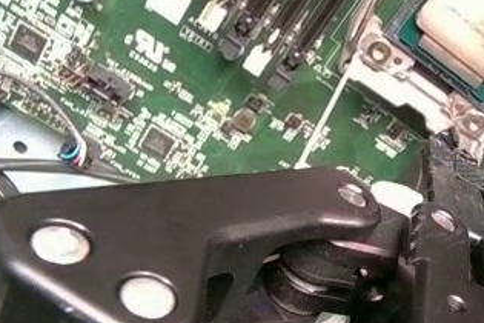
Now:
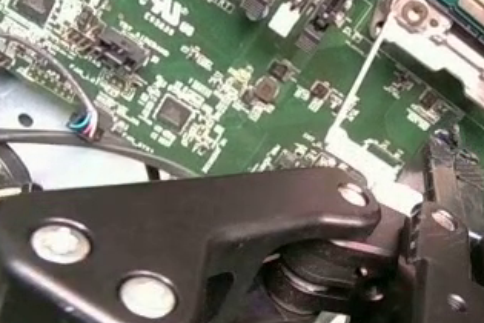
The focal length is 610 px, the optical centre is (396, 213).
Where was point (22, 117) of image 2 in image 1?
[17, 144]
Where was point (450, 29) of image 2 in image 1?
[413, 67]
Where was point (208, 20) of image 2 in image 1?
[188, 58]
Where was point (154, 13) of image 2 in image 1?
[138, 51]
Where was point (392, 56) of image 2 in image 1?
[360, 90]
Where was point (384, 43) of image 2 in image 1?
[350, 81]
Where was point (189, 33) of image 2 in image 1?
[171, 69]
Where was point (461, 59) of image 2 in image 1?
[423, 94]
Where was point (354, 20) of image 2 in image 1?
[323, 58]
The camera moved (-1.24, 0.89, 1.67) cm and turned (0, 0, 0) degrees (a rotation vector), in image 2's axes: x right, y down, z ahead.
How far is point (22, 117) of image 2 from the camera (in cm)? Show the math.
Match in image 1: (17, 144)
Lens distortion: small
Without the rotation = (17, 144) rotated by (0, 0, 0) degrees = (17, 144)
Shift in y = 144 - 117 = 27 px
Pixels from centre = 144 - 213 = -69 px
Depth = (focal length * move down - pixels from centre * move ahead) / shift = (610 * 0.89 - (-69) * 1.67) / 27 = (542.9 - (-115.23)) / 27 = 658.13 / 27 = 24.4 cm
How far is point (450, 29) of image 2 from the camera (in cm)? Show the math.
Match in image 1: (413, 67)
Lens distortion: small
Without the rotation = (413, 67) rotated by (0, 0, 0) degrees = (413, 67)
Shift in y = 67 - 29 = 38 px
Pixels from centre = 67 - 213 = -146 px
Depth = (focal length * move down - pixels from centre * move ahead) / shift = (610 * 0.89 - (-146) * 1.67) / 38 = (542.9 - (-243.82)) / 38 = 786.72 / 38 = 20.7 cm
